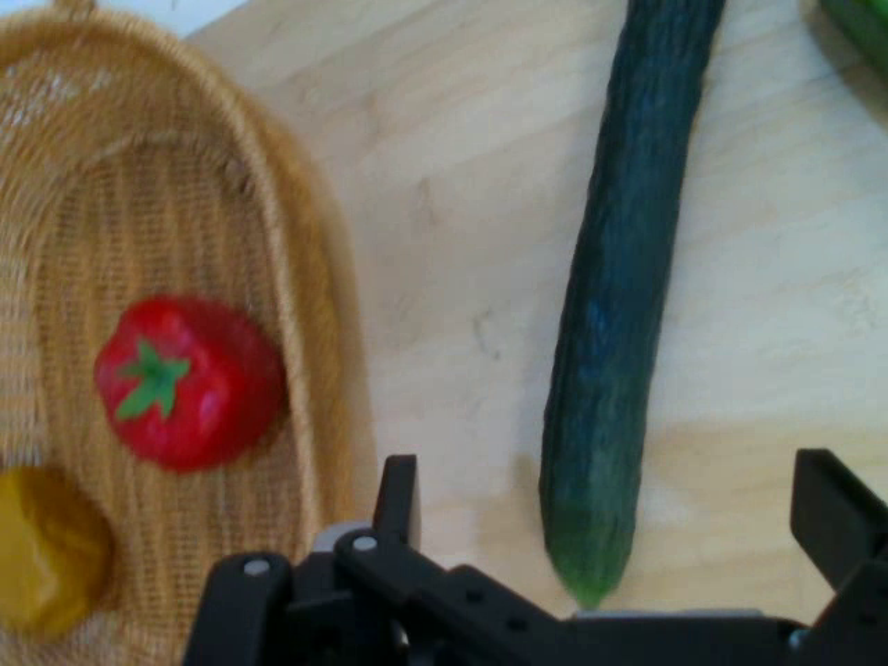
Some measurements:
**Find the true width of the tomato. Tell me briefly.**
I'd put it at 3.1 inches.

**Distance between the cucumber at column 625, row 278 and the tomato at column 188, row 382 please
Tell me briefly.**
Straight line: 7.3 inches.

